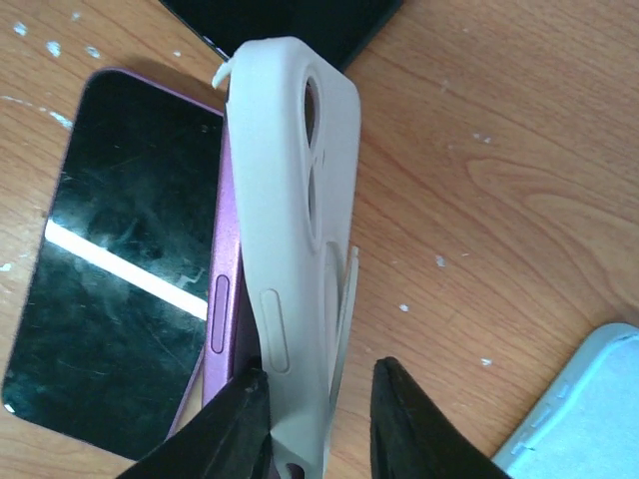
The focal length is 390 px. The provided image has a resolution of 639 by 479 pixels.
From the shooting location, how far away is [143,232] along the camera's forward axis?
0.462 ft

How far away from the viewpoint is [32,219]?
149 mm

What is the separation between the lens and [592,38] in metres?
0.134

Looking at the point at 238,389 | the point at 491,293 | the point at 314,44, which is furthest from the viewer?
the point at 491,293

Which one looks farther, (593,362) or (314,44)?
(593,362)

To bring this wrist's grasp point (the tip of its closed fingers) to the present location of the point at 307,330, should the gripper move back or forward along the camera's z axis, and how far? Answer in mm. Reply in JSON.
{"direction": "back", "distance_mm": 18}

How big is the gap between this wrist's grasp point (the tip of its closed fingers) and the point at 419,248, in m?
0.072

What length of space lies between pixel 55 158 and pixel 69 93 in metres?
0.024

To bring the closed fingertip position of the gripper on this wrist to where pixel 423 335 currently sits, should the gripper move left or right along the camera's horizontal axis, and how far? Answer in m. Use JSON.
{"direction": "right", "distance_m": 0.041}

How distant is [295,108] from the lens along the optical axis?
2.77 inches

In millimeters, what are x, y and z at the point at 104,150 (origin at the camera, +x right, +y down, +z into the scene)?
(-75, -30, 135)

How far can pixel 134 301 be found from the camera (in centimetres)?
14.7

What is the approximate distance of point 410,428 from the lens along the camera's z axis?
0.215ft

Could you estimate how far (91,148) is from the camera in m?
0.134

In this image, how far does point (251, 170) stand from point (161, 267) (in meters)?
0.089

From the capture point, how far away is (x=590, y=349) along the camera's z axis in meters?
0.154

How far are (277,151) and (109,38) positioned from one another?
4.22 inches

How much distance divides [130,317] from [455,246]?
0.418ft

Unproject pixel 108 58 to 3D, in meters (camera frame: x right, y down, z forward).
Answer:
(-0.074, -0.063, 0.136)

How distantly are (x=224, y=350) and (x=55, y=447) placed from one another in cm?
14.6

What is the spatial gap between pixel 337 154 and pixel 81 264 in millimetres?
107

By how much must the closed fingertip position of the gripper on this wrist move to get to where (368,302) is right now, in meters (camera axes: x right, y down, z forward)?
(0.018, -0.007, 0.060)

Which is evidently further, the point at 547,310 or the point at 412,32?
the point at 547,310

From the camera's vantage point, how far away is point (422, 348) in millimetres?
159

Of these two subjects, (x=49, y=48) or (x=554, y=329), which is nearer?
(x=49, y=48)

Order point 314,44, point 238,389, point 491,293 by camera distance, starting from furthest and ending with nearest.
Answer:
1. point 491,293
2. point 314,44
3. point 238,389

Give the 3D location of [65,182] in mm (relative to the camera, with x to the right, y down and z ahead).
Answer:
(-90, -20, 137)
